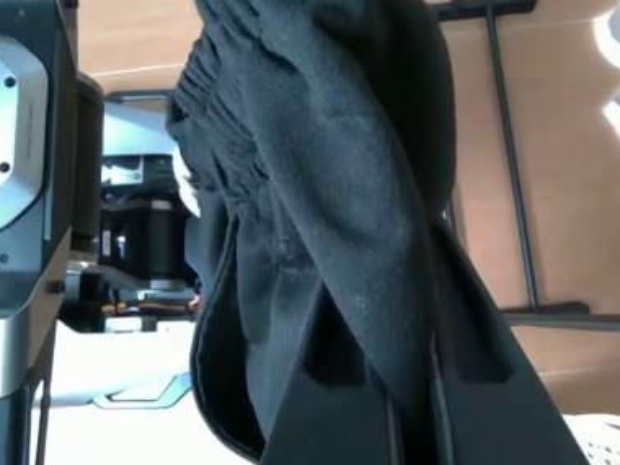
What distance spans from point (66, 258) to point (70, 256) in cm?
4.8

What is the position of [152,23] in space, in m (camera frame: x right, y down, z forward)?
(-0.402, -0.539, 1.397)

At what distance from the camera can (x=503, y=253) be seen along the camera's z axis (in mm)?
1209

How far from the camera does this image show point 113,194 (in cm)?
105.8

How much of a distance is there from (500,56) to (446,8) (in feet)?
0.581

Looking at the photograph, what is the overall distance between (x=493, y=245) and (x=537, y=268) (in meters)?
0.116

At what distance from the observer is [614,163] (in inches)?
47.66

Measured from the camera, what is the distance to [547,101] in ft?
4.074

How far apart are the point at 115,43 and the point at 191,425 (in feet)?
3.185

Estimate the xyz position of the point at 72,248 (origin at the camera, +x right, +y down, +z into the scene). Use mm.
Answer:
(-210, 15, 485)

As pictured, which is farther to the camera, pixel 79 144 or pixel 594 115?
pixel 594 115

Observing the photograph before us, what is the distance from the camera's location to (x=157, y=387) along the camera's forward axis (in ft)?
3.301

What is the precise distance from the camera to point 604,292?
3.857 feet

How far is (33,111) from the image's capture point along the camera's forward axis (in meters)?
0.409

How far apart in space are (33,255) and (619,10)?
135.2 cm

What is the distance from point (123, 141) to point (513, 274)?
2.939ft

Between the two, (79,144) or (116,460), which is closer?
(79,144)

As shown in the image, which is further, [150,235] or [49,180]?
[150,235]

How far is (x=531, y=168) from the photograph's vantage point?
1.226 m

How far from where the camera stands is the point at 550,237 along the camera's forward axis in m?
1.202

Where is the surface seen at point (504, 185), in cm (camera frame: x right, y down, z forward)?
(46.9, -11.3, 122.9)
